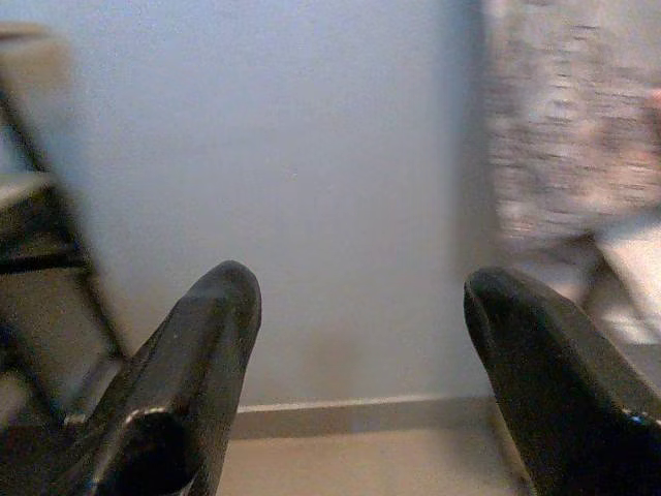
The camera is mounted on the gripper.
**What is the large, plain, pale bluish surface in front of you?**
A wall

**The blue wall seen at (309, 155): less than 0.3 metres from camera?**
Nope.

**i need the depth for the surface at (543, 223)
(Unit: metres) No need to be exact.**
0.47 metres.

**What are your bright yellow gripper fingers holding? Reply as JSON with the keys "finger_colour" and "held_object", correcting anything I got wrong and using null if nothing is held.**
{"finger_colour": "black", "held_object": null}

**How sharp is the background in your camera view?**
The background is blurry and grainy.

